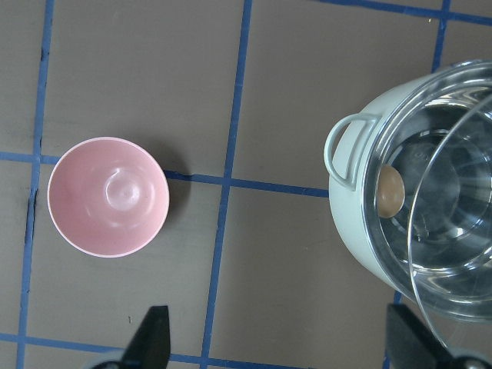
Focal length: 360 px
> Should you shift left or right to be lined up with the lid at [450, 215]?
right
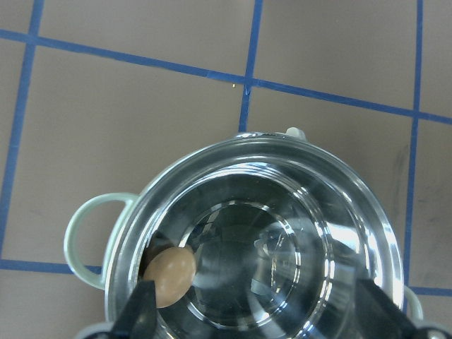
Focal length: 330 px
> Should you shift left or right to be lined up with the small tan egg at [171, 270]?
left
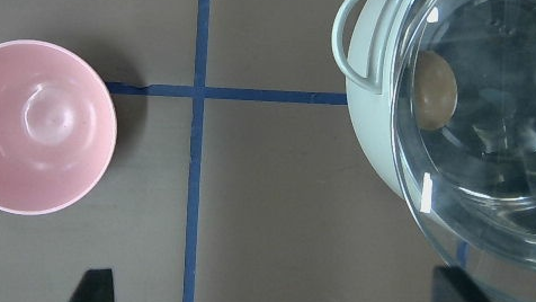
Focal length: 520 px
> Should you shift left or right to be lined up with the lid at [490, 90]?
right
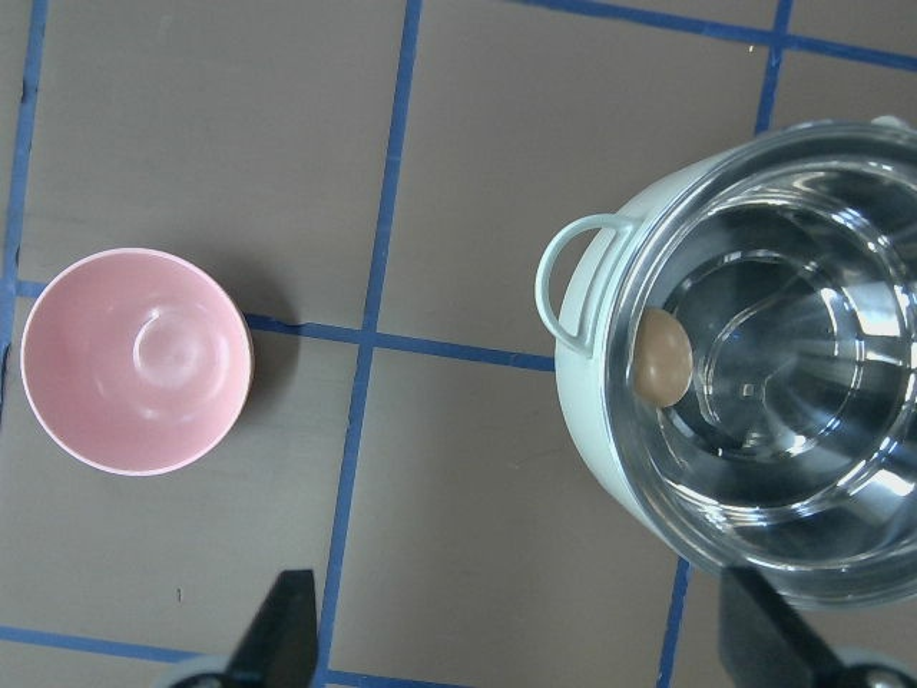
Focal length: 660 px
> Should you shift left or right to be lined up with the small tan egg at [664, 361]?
right
